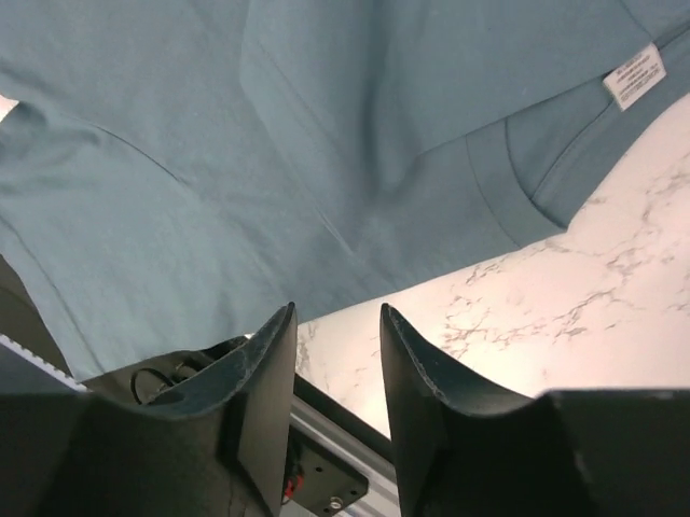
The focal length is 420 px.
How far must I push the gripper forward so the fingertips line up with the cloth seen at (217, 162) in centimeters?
14.1 cm
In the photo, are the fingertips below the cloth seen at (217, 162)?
yes
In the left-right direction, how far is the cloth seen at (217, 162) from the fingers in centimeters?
7.7 cm left
